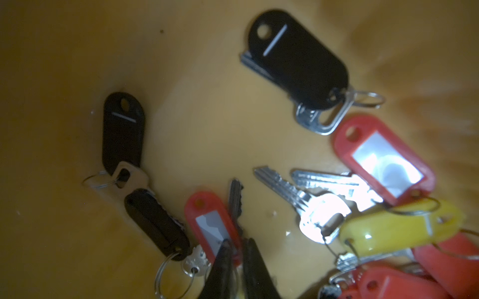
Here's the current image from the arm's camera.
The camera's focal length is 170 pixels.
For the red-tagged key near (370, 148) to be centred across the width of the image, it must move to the left.
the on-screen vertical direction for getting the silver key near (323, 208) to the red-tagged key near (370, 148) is up
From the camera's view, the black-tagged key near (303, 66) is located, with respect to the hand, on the right.
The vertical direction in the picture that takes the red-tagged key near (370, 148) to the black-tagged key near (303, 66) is up.
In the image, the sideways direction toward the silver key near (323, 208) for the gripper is right.
